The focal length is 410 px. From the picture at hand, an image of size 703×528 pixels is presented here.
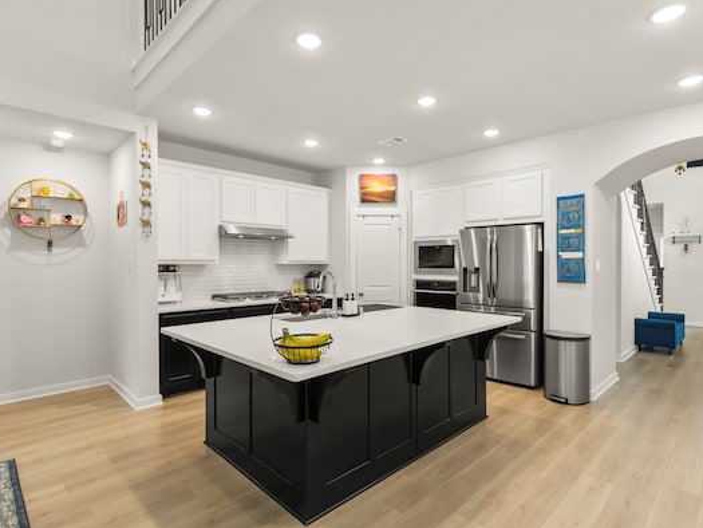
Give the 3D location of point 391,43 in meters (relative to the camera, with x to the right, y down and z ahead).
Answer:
(0.26, -1.39, 2.56)

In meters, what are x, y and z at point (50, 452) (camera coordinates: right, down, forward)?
(-2.16, 1.35, 3.00)

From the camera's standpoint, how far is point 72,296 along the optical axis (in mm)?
4392

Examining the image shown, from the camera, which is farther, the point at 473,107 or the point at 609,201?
the point at 609,201

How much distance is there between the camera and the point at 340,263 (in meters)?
5.77

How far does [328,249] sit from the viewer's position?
5938mm

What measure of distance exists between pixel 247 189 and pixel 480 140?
279 cm

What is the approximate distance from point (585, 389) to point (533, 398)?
1.60 feet

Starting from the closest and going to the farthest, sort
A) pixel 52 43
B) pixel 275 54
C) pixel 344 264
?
pixel 275 54
pixel 52 43
pixel 344 264

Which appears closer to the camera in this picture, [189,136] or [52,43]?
[52,43]

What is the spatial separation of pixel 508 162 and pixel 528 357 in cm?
220

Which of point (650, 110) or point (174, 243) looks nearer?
point (650, 110)

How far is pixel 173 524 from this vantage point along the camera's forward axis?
2143 mm

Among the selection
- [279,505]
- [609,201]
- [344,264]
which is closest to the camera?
[279,505]

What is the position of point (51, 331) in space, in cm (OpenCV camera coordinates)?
(-307, 69, 427)

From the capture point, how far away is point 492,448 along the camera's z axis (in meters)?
2.93

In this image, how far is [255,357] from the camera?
1.94m

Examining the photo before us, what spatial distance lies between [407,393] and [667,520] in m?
1.51

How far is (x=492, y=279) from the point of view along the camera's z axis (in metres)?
4.55

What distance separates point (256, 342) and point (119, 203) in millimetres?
2850

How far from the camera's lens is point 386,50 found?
2637mm

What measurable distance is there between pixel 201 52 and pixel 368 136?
2.08m

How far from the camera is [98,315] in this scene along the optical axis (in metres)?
4.56
